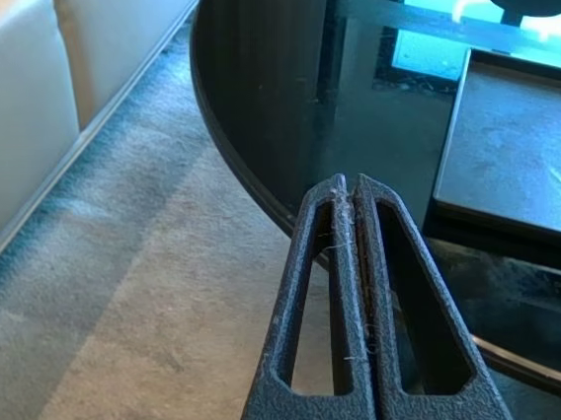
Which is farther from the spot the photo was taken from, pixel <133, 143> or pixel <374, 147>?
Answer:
Seen from the camera, of pixel <133, 143> and pixel <374, 147> the further one is pixel <133, 143>.
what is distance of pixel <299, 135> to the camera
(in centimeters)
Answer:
Along the camera's viewing axis, pixel <299, 135> is 58.6 centimeters out.
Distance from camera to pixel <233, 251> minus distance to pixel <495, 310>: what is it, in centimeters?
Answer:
From the camera, pixel <233, 251> is more distant than pixel <495, 310> by 59.9 centimeters.
